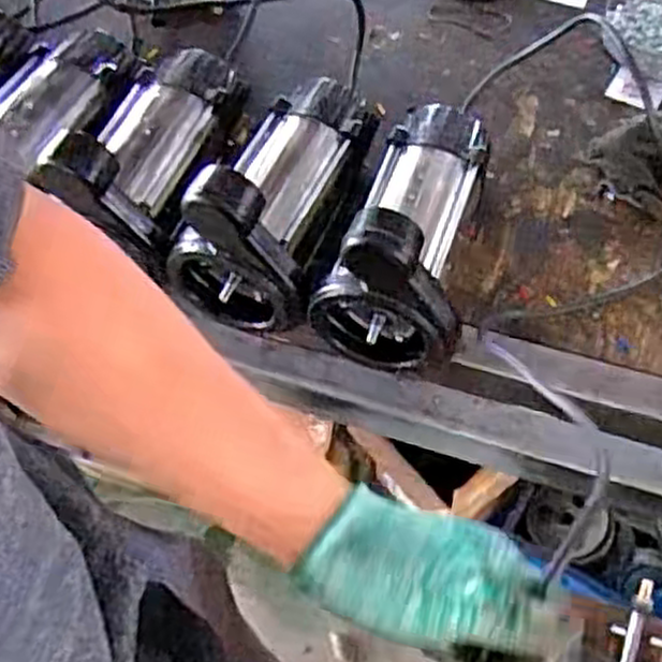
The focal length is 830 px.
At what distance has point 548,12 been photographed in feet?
3.011

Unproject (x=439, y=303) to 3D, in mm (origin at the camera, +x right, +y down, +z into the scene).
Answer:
(81, -21, 615)

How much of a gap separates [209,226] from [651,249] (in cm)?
40.2

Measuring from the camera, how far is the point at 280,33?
91.0 cm

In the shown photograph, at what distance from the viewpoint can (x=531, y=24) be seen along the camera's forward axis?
3.015 feet

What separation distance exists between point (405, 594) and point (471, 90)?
58.6cm

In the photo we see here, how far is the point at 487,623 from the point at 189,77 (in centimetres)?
58.0

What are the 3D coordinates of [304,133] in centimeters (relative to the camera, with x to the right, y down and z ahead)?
(-2.4, -17.4, 72.2)

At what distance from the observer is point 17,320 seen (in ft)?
1.384

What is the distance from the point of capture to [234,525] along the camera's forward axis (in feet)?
1.463

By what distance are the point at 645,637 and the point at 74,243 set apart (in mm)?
440

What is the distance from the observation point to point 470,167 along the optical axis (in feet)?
2.306

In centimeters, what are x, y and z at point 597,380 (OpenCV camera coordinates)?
(22.2, 4.1, 68.2)

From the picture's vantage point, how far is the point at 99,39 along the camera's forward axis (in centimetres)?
82.9

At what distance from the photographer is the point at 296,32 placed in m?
0.909

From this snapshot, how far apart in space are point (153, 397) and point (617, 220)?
50.5cm

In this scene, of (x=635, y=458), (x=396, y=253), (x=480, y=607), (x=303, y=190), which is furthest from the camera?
(x=303, y=190)

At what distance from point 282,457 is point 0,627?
147 millimetres

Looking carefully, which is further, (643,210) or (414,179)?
(643,210)

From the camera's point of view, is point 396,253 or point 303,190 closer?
point 396,253

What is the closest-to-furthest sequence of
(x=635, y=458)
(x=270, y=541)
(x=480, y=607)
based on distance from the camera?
(x=480, y=607) < (x=270, y=541) < (x=635, y=458)

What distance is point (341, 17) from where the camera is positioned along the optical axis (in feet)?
2.963

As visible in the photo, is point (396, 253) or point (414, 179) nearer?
point (396, 253)
